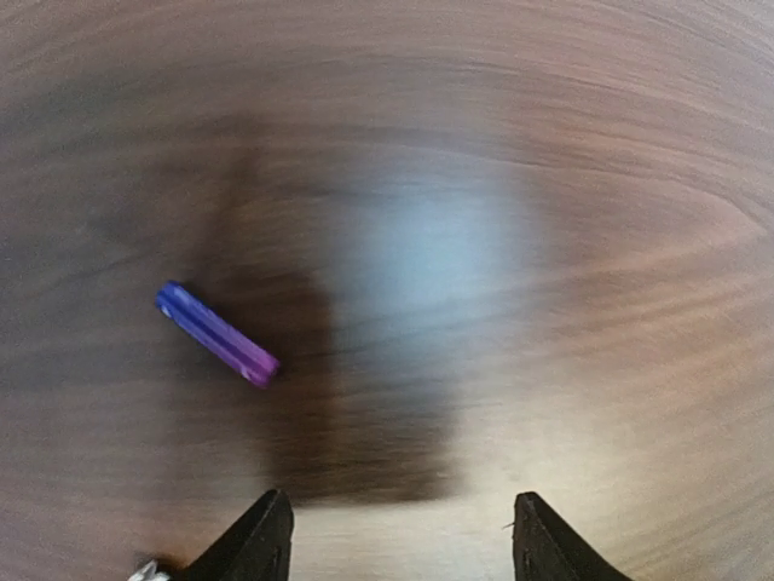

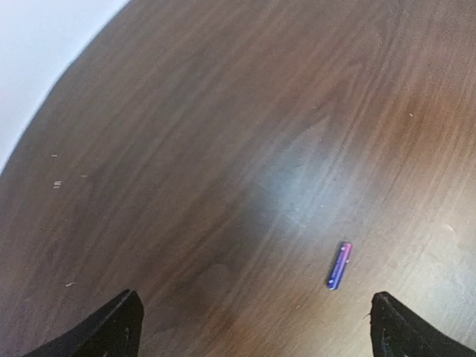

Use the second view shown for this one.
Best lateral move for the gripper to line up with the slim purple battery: right.
